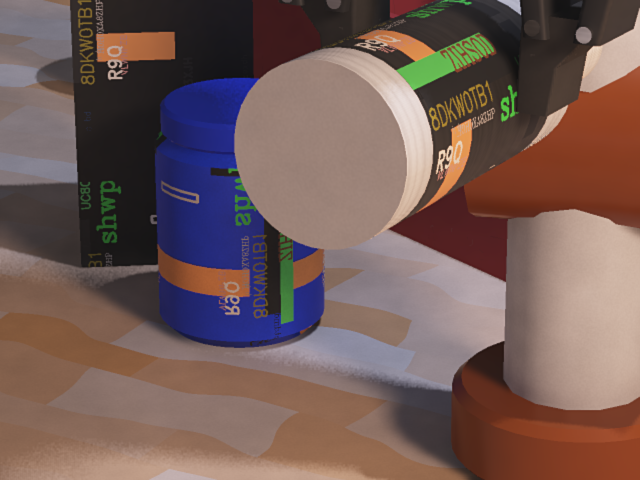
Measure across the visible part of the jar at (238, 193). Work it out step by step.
Real span ≈ 13.3 cm
Edge pixels: (235, 78), (243, 347)
Apparent span = √((243 − 235)² + (347 − 78)²) = 269 px
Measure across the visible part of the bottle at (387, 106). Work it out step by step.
Real span ≈ 4.9 cm
Edge pixels: (354, 34), (431, 203)
Apparent span = √((431 − 354)² + (203 − 34)²) = 186 px
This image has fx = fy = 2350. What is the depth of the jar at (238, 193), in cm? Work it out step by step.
Depth = focal length × real span / apparent span = 2350 × 13.3 / 269 = 116.2 cm
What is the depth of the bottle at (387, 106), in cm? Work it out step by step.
Depth = focal length × real span / apparent span = 2350 × 4.9 / 186 = 61.9 cm
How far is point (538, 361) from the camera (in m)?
0.990
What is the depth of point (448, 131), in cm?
60.7
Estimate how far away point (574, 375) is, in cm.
98.6
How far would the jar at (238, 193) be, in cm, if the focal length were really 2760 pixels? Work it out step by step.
Depth = focal length × real span / apparent span = 2760 × 13.3 / 269 = 136.5 cm
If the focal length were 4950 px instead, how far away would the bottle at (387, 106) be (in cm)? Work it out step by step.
Depth = focal length × real span / apparent span = 4950 × 4.9 / 186 = 130.4 cm
